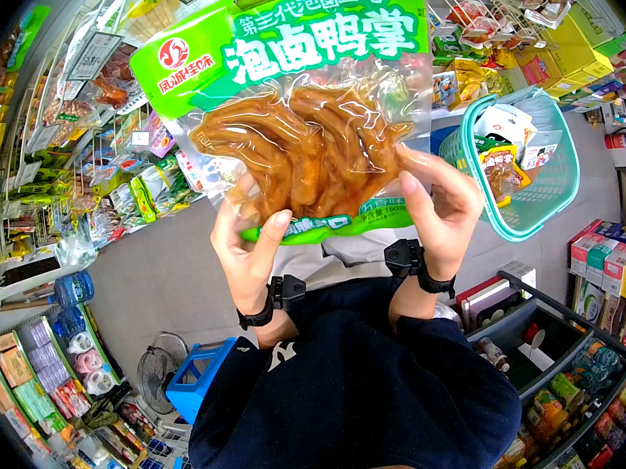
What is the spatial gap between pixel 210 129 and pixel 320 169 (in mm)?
83

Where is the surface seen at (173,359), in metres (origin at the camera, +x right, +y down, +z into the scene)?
(-0.960, 0.857, 1.286)

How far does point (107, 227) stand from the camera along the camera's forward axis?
0.94 metres

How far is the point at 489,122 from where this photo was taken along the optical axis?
0.37 meters

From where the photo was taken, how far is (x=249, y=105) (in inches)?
5.15

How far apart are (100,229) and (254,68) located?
141.3cm

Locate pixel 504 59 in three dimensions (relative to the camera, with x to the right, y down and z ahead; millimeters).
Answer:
(739, -682, 513)

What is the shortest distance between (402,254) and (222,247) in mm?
187

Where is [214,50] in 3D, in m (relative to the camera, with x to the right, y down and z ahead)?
(-0.058, -0.106, 0.100)

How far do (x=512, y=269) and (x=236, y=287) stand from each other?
4.494ft

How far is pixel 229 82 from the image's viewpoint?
0.395 ft

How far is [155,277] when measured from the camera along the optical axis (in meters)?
1.29

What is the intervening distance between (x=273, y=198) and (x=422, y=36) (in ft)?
0.51

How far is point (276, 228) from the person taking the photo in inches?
7.59

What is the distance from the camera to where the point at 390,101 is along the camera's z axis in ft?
0.42

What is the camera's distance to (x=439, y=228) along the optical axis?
163mm

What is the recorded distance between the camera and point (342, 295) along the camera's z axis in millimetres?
443
